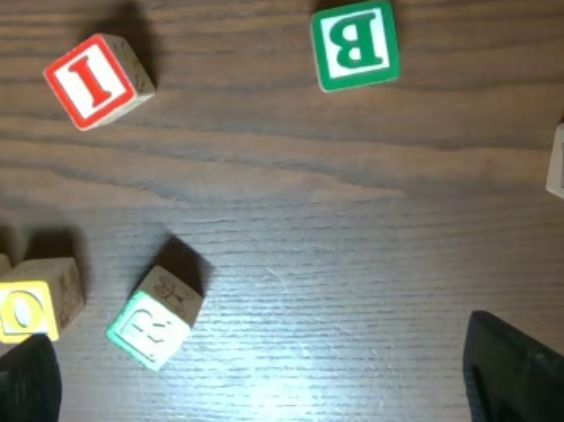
[request] From the camera, how far is the spot at pixel [208, 358]?
[reply] 26.3 cm
[request] Which object, the spot at pixel [453, 375] or the spot at pixel [531, 101], has more distance to the camera?
[reply] the spot at pixel [453, 375]
[request] how about the spot at pixel [60, 41], is it farther than 50 cm from the camera
Reply YES or NO.
[reply] NO
[request] Give me the depth of the spot at pixel [446, 297].
[reply] 24.9 cm
[request] Need depth of the spot at pixel [417, 116] from the camera.
[reply] 22.7 cm
[request] Determine whether the spot at pixel [288, 228] is positioned at a distance of less than 30 cm from the camera. Reply YES or NO.
[reply] YES
[request] Tell me the distance between the spot at pixel [446, 297] and the spot at pixel [417, 116].
[reply] 8.7 cm
[request] How much distance lies between the spot at pixel [531, 101] and the spot at pixel [288, 228], point to point?
[reply] 12.0 cm
